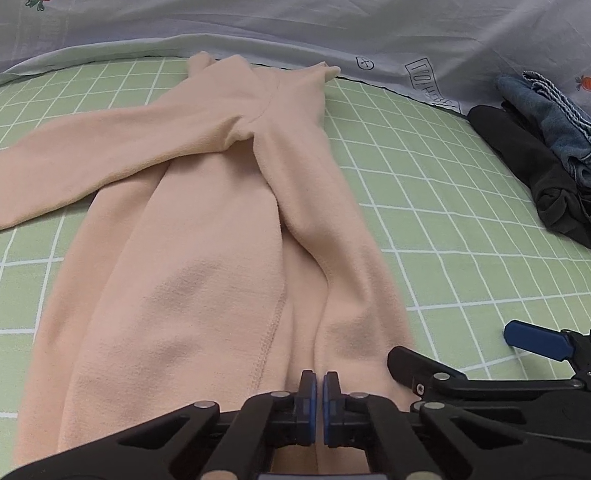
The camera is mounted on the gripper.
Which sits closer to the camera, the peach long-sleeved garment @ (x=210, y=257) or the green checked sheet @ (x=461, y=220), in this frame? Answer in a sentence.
Of the green checked sheet @ (x=461, y=220) and the peach long-sleeved garment @ (x=210, y=257), the one nearer the lens is the peach long-sleeved garment.
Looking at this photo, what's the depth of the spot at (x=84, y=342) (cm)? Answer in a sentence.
The camera sees the spot at (x=84, y=342) at a depth of 12.6 centimeters.
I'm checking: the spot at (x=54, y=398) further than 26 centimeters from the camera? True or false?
false
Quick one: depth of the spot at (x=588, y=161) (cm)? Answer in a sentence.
Seen from the camera, the spot at (x=588, y=161) lies at a depth of 28.9 centimeters.
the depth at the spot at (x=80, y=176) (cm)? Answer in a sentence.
The distance between the lens and the spot at (x=80, y=176) is 20.4 centimeters.
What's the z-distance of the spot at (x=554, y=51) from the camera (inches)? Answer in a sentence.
Seen from the camera, the spot at (x=554, y=51) lies at a depth of 14.9 inches.
